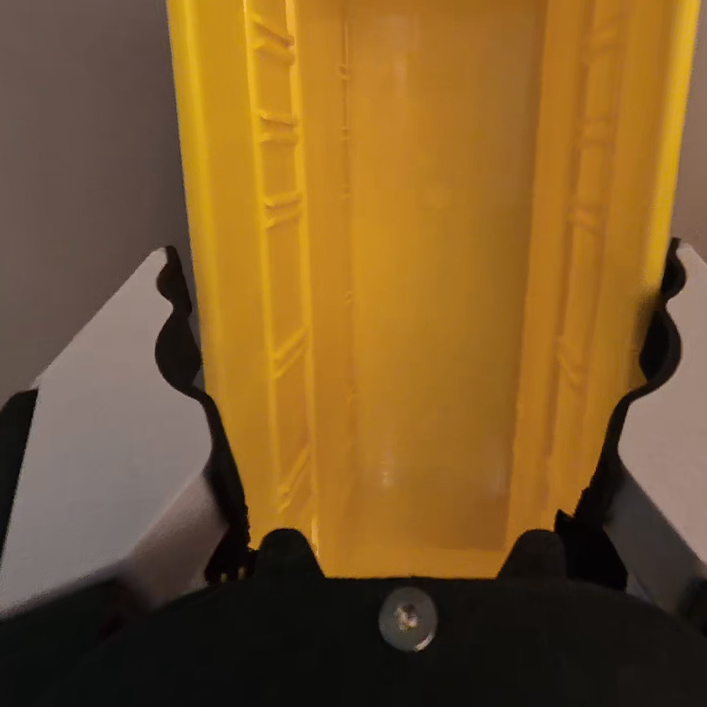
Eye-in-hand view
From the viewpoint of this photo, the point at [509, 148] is 17.4 cm away.
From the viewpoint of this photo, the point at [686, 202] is 17.7 cm away.
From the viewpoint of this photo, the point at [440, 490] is 24.2 cm away.
